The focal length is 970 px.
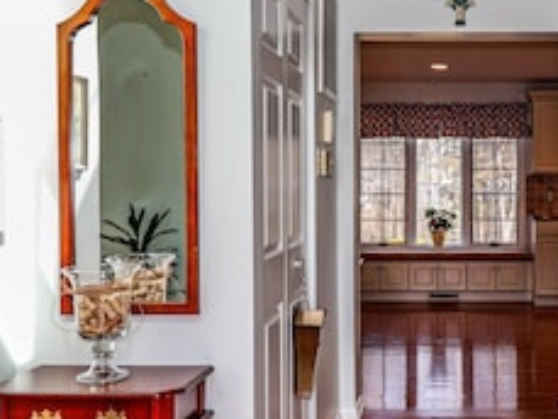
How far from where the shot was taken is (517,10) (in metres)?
5.16

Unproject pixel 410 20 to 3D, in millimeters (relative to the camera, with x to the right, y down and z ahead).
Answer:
(725, -1034, 5302)

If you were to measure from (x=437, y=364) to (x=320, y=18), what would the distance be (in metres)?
3.28

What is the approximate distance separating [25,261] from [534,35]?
3.20 metres

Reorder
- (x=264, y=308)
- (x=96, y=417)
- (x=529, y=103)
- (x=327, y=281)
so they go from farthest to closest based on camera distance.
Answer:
(x=529, y=103) > (x=327, y=281) > (x=264, y=308) > (x=96, y=417)

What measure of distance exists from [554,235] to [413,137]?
6.14ft

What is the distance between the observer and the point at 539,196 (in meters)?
9.97

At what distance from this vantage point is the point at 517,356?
23.3ft

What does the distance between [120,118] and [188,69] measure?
0.26 metres

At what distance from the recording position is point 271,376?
3350 mm

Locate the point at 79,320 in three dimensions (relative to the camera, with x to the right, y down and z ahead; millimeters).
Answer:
(-536, 306, 2780)

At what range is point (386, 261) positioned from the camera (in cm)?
1057

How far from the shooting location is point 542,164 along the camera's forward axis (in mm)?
10068

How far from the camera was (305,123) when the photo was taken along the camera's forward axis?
426 centimetres

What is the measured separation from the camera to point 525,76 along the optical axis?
9943 mm

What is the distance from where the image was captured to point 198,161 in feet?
9.76

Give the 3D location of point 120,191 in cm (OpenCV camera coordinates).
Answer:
(-46, -5, 303)

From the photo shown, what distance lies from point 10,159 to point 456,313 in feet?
24.1

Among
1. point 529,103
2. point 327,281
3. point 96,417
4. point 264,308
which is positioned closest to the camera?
point 96,417

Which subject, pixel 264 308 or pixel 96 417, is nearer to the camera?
pixel 96 417

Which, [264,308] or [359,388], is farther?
[359,388]

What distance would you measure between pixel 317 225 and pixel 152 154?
165 centimetres
